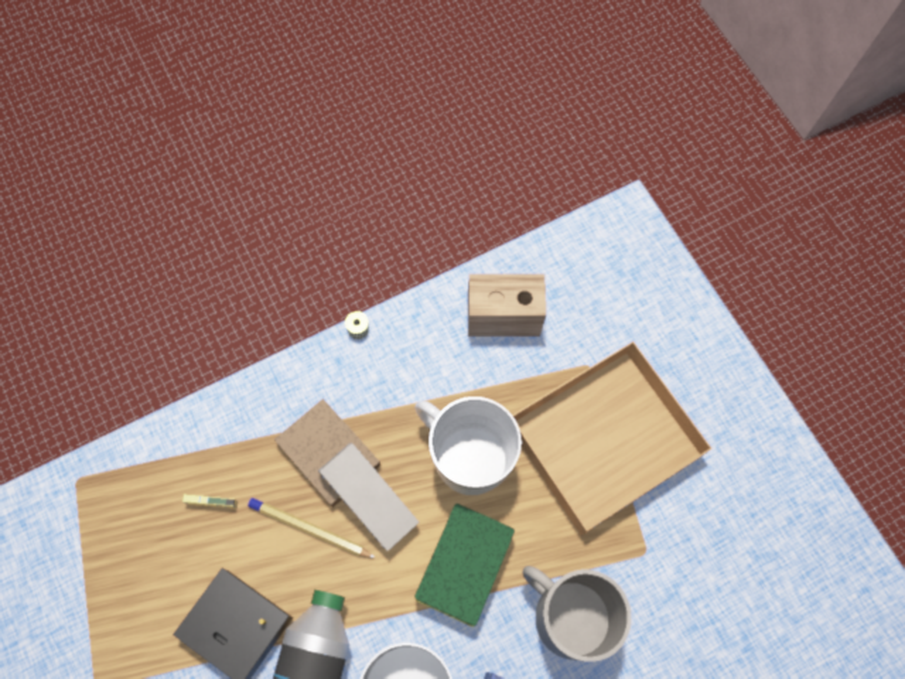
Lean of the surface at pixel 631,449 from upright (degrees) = 90°
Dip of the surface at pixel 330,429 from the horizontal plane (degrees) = 0°
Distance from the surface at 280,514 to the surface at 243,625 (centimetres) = 11 cm
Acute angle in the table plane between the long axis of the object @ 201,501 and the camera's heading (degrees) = 88°
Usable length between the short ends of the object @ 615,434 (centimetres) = 15 cm
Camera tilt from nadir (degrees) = 20°
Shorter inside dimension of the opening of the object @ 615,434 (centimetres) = 13 cm
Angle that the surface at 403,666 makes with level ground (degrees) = 0°
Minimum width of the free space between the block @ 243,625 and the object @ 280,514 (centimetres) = 6 cm
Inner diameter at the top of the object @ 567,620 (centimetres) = 7 cm
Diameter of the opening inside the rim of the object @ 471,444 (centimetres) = 8 cm
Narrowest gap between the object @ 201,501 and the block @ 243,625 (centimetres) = 6 cm
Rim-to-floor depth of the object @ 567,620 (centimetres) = 8 cm
